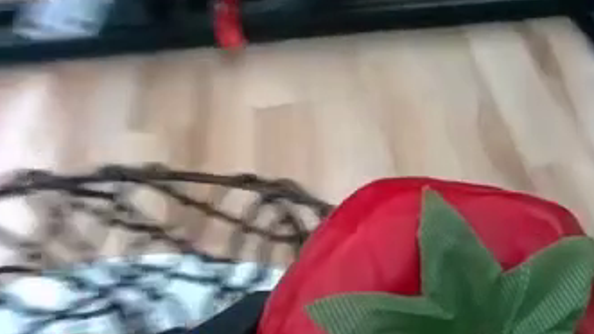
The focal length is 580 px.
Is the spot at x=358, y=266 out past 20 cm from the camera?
No.
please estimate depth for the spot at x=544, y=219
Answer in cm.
About 9.1 cm.
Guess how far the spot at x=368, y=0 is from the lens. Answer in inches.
Close to 19.9 in.
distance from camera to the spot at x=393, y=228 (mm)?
It's 90 mm away.
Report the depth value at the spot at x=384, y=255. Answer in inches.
About 3.5 in from the camera.
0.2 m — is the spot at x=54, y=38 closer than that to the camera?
No.
